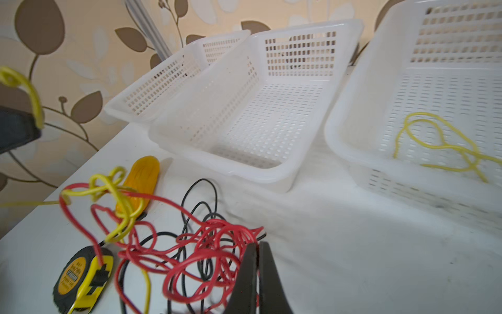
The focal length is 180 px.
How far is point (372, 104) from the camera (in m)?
0.249
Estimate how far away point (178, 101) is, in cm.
31.9
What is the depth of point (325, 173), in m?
0.264
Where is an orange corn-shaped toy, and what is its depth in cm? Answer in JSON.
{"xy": [143, 174], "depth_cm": 33.7}
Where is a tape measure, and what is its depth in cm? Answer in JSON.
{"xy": [79, 287], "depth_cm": 23.1}
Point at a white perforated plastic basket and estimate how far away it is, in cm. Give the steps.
Location: (136, 105)
Endpoints: (119, 118), (235, 31)
Size in the image = sqrt((235 - 119)^2 + (118 - 31)^2) = 145 px
Physical size ≈ 35.7 cm
Depth = focal length * physical size / size in the image = 180 * 35.7 / 145 = 44.3 cm
